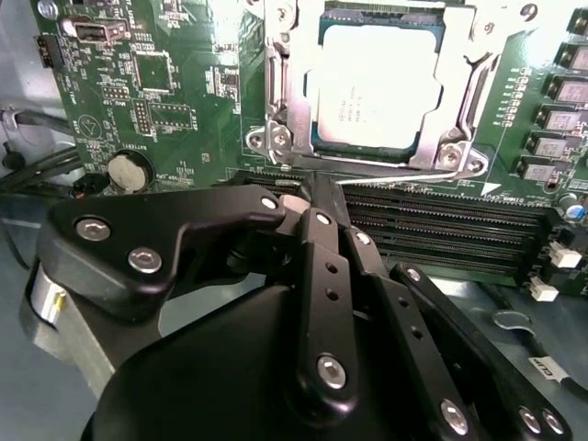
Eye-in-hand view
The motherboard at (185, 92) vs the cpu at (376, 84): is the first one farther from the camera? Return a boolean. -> true
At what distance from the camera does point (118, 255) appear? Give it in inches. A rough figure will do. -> 3
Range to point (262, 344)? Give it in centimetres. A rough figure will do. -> 7
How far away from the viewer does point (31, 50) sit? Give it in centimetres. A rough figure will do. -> 18
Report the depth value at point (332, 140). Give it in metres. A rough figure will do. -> 0.15
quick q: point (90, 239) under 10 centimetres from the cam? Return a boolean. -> true
